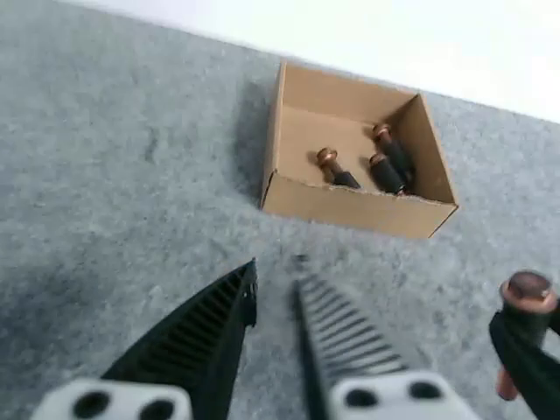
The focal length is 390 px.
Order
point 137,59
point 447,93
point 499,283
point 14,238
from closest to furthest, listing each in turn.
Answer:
point 14,238 < point 499,283 < point 137,59 < point 447,93

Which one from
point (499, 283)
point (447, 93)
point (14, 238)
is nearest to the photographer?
point (14, 238)

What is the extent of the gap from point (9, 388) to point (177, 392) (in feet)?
0.651

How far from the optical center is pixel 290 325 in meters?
0.269

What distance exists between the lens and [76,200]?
291 millimetres

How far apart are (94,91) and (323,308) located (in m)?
0.350

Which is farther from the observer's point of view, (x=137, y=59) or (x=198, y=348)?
(x=137, y=59)

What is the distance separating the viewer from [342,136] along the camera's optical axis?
1.332ft

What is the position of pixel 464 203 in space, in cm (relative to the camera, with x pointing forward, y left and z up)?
(38.8, -17.9, 0.6)

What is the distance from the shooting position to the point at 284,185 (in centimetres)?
29.8

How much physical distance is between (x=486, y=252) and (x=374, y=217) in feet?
0.380

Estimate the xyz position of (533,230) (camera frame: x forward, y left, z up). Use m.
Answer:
(0.386, -0.245, -0.020)

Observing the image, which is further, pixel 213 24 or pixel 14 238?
pixel 213 24

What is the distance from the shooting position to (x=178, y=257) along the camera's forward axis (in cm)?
28.1

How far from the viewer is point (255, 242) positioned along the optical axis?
30.4 centimetres

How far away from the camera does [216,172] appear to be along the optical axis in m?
0.338

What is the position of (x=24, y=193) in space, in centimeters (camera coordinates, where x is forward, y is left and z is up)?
(28.5, 18.5, 1.1)

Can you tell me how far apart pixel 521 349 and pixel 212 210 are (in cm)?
22.4

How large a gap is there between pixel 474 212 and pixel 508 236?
0.121 ft

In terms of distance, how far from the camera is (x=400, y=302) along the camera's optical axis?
300 millimetres

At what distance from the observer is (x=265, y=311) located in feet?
0.890

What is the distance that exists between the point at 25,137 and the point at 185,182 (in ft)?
0.427

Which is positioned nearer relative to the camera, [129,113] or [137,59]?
[129,113]
